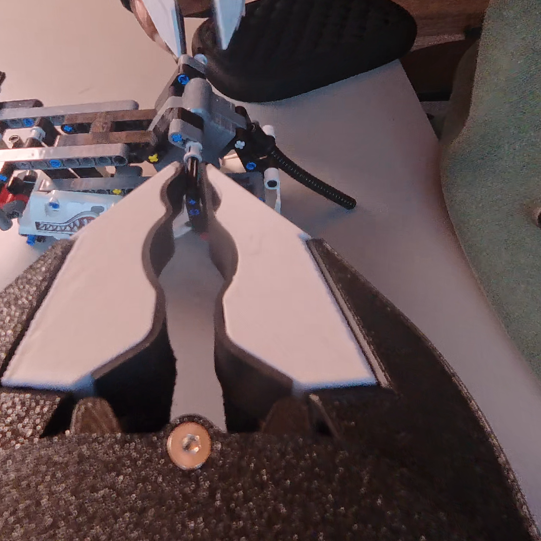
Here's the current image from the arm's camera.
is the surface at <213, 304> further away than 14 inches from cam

nope

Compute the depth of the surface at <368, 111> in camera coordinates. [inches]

It's about 11.1 inches away.

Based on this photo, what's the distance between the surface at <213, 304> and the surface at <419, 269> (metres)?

About 0.112 metres.

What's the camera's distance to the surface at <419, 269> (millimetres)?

Somewhere near 222 millimetres.

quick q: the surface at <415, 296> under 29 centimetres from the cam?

yep

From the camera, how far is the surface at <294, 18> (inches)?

I'd estimate 12.0 inches.

